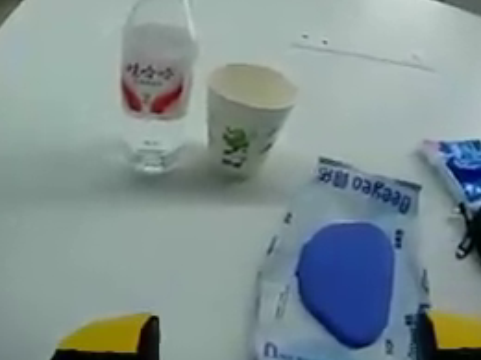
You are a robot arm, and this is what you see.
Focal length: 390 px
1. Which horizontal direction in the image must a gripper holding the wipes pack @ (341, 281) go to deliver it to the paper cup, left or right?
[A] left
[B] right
[A]
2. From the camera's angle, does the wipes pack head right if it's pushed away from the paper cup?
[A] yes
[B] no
[A]
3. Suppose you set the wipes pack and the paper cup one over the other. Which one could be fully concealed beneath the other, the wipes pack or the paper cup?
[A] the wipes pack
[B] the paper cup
[B]
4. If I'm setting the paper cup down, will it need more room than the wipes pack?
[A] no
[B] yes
[A]
